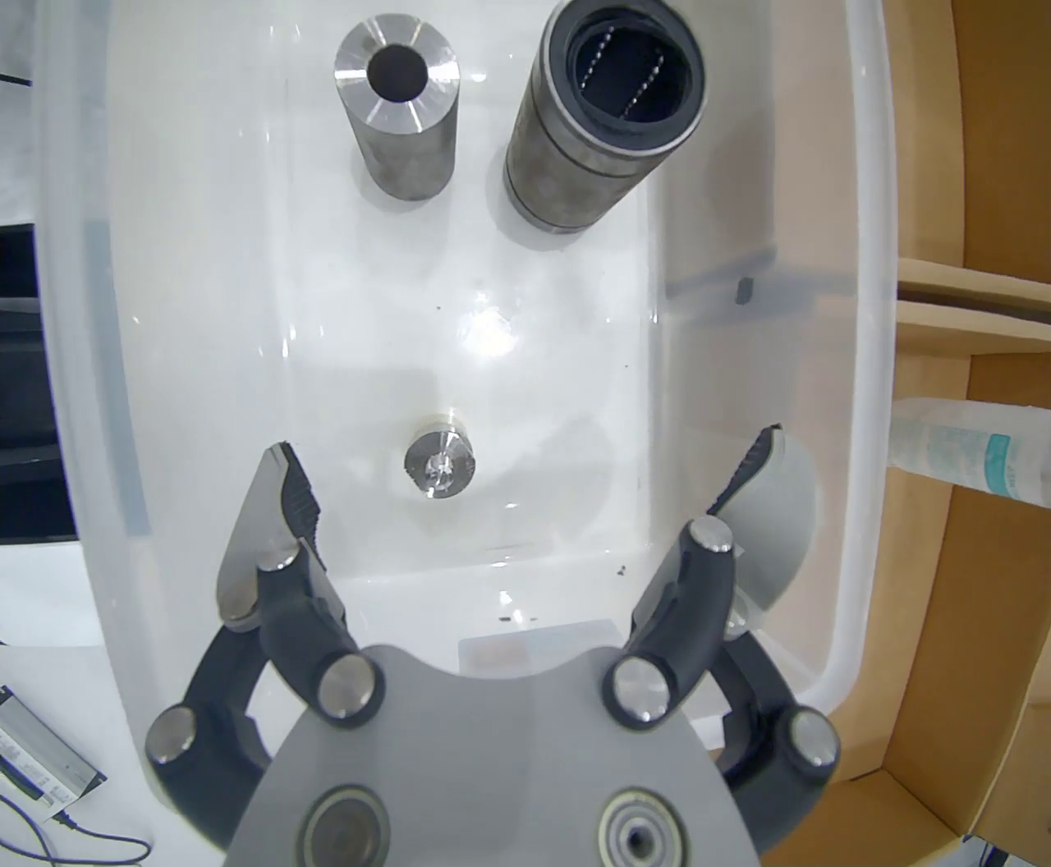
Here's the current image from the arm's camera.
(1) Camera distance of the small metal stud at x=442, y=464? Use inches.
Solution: The small metal stud at x=442, y=464 is at a depth of 5.3in.
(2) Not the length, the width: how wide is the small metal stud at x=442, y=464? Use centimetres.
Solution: The small metal stud at x=442, y=464 is approximately 2.4cm in width.
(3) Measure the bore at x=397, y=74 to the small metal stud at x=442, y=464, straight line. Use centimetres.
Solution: As the crow flies, the bore at x=397, y=74 to the small metal stud at x=442, y=464 is 12.7cm.
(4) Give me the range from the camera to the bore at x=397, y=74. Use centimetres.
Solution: Seen from the camera, the bore at x=397, y=74 lies at a depth of 11.9cm.
